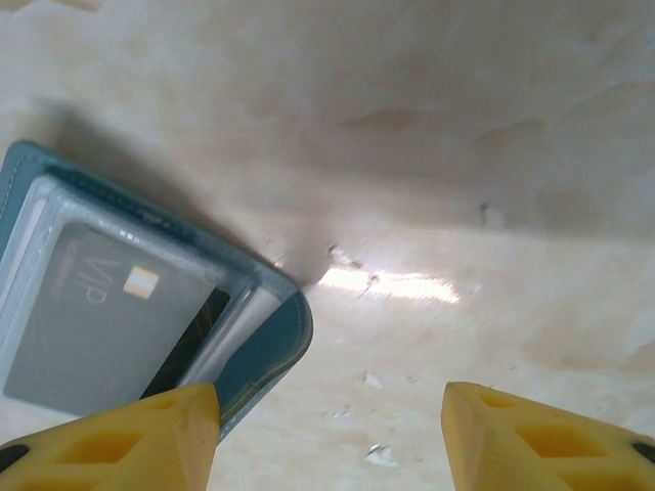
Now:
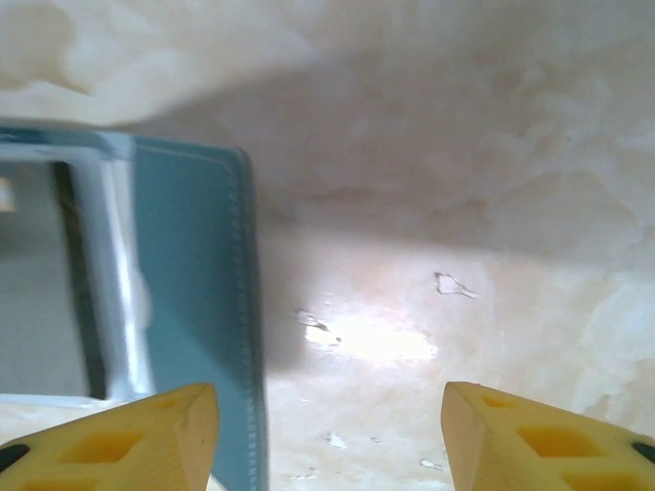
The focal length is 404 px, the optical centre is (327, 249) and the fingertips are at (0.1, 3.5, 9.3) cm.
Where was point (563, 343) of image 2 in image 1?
[620, 280]
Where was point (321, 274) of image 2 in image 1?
[355, 211]
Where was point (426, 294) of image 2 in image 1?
[469, 228]
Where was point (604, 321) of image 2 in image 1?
out of view
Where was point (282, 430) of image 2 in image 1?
[317, 369]
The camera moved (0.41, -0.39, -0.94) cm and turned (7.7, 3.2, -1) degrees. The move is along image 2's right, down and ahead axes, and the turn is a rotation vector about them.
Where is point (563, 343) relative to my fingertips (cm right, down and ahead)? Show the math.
Match in image 1: (620, 280)
Lens distortion: small
Without the rotation = (620, 280) rotated by (-7.7, -3.2, 1) degrees = (591, 338)
Parallax in x = 591 - 563 = 28 px
Pixels from centre = 591 - 327 = 264 px
Depth = (focal length * move right - pixels from centre * move ahead) / parallax = (404 * 0.41 - 264 * (-0.94)) / 28 = (165.64 - (-248.16)) / 28 = 413.8 / 28 = 14.8 cm
Right of the camera = (x - centre x) * depth / focal length = (563 - 327) * 14.8 / 404 = 8.6 cm
Down from the camera = (y - centre y) * depth / focal length = (343 - 249) * 14.8 / 404 = 3.4 cm
From the fingertips = (right, down, depth) - fingertips = (8.6, 3.4, 14.8) - (0.1, 3.5, 9.3) = (8.5, -0.1, 5.5) cm
Would closing now pinch that exact spot? no
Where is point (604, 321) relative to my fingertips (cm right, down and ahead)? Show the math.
Match in image 1: out of view, so can't triangulate
Depth by eye ~ 14.0 cm
Right of the camera = (x - centre x) * depth / focal length = (604 - 327) * 14.0 / 404 = 9.6 cm
Down from the camera = (y - centre y) * depth / focal length = (321 - 249) * 14.0 / 404 = 2.5 cm
From the fingertips = (right, down, depth) - fingertips = (9.6, 2.5, 14.0) - (0.1, 3.5, 9.3) = (9.5, -1.0, 4.7) cm
Would closing now pinch that exact spot? no
